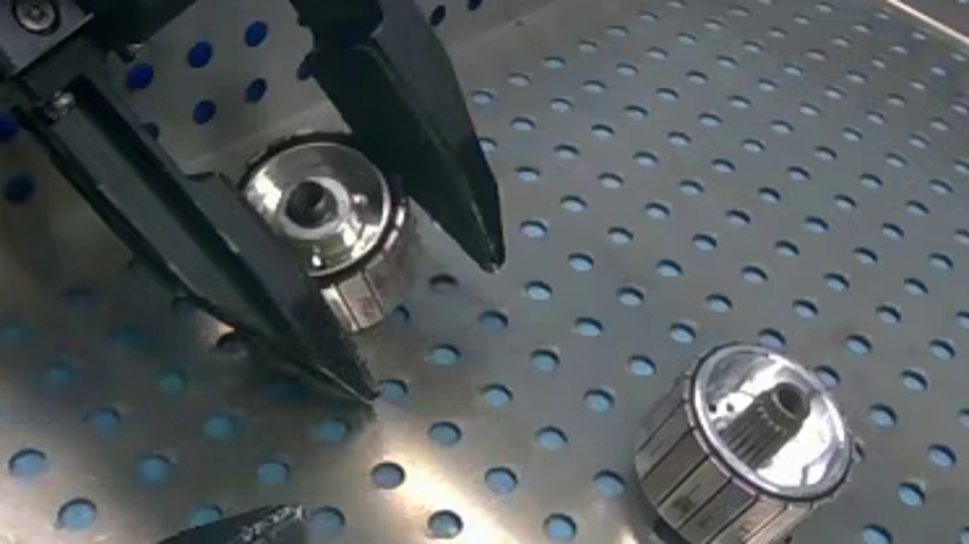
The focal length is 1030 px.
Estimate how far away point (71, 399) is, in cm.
22.9
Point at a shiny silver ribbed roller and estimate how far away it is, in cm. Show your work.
Pixel: (743, 448)
Opposite edges: (664, 521), (816, 378)
Size in the image = √((816 - 664)² + (521 - 378)²) = 209 px
Actual size ≈ 4.7 cm
Distance = focal length · actual size / size in the image = 1030 · 4.7 / 209 = 23.2 cm
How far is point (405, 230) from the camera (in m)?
0.241
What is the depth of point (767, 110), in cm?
35.1
